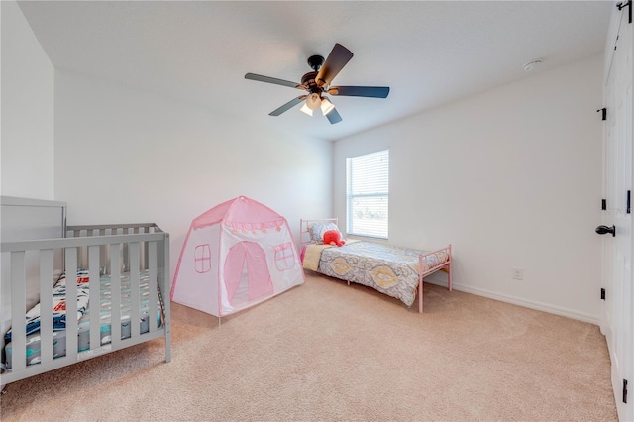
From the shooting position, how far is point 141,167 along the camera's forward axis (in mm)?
2594

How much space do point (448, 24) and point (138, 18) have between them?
7.01 ft

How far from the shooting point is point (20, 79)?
162cm

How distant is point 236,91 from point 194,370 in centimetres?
257

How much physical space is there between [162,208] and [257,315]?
1.69m

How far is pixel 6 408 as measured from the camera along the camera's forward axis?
1.20 meters

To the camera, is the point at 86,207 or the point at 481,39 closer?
the point at 481,39

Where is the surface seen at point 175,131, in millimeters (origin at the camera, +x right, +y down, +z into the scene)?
(-1690, -955, 2793)

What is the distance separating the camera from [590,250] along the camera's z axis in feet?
6.66

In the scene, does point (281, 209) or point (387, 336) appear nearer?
point (387, 336)

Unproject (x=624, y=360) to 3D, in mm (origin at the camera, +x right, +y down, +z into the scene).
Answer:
(1407, 682, 1067)

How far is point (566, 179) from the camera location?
2119 millimetres

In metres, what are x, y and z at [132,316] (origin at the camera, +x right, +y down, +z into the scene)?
(-1.14, 0.65, 1.44)

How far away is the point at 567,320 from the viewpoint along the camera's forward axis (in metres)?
2.05

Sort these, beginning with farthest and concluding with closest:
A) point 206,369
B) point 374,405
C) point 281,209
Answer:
point 281,209, point 206,369, point 374,405

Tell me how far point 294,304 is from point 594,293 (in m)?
2.68

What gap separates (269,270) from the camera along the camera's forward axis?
8.54 feet

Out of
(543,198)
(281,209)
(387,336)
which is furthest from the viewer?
(281,209)

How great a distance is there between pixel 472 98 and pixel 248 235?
9.62ft

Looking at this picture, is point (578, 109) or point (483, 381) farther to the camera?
point (578, 109)

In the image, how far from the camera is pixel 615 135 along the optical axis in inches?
56.4

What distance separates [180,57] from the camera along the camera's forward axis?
1.99 m

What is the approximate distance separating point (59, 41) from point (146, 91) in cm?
79
